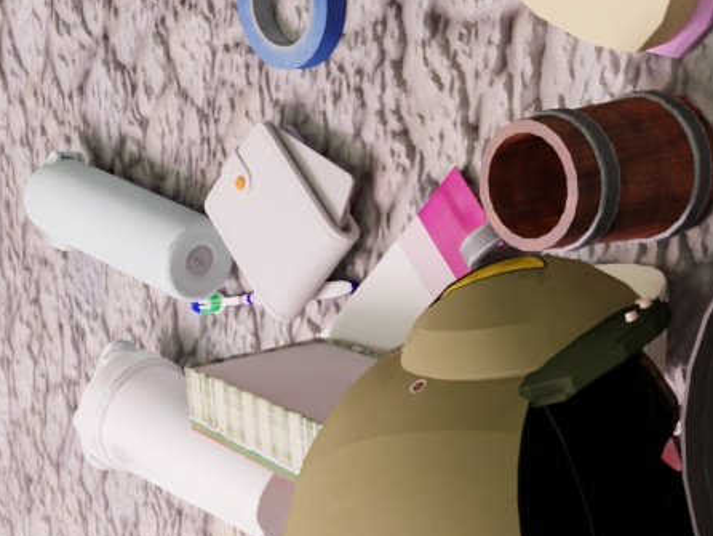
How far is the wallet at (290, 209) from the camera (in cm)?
100.3
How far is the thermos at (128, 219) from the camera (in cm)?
113.7
